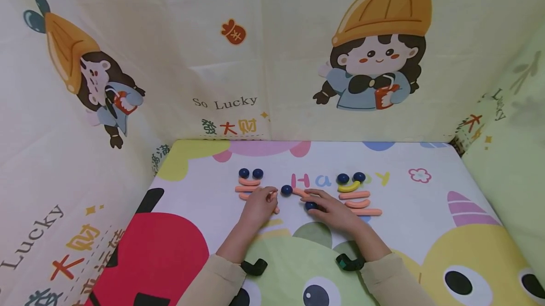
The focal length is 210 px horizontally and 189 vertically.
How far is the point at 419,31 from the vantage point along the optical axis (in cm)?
48.5

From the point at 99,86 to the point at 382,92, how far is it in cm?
77.6

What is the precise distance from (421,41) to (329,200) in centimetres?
48.1

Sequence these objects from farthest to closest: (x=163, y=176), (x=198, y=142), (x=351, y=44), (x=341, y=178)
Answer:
(x=198, y=142)
(x=163, y=176)
(x=341, y=178)
(x=351, y=44)

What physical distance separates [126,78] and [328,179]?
70.9cm

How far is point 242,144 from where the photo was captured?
791mm

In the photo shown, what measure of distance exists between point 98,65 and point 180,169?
39.9 cm

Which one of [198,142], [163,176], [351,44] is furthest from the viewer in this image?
[198,142]

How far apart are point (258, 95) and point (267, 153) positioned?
0.22 m

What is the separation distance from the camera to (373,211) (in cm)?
57.4

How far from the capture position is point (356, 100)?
0.63 m

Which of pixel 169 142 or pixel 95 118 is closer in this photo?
pixel 95 118

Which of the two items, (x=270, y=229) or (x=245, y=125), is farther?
(x=245, y=125)

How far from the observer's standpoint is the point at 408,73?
56.1 cm

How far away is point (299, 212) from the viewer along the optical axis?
59.9 centimetres

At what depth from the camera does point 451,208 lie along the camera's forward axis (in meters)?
0.57

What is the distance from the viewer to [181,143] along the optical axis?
2.702 ft

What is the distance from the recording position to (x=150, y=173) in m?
0.79

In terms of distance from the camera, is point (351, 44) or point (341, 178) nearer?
point (351, 44)

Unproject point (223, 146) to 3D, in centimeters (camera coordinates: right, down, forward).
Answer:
(-18.1, -2.9, 79.4)

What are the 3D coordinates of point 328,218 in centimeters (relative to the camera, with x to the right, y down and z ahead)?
(14.0, 18.1, 53.4)

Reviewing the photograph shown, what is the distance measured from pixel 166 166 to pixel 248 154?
0.29 meters

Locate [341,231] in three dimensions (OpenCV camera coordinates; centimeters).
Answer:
(17.0, 21.6, 52.8)
